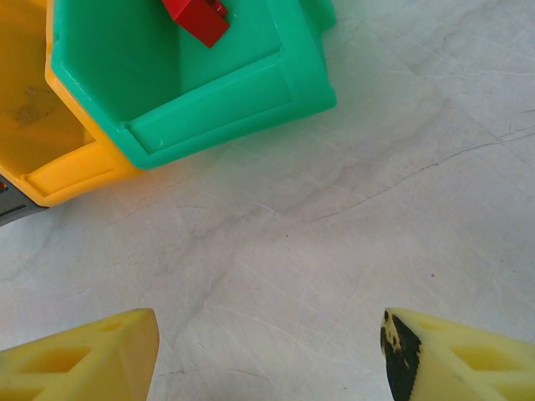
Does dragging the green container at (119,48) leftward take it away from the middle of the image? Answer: yes
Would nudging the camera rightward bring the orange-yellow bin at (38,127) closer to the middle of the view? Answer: no
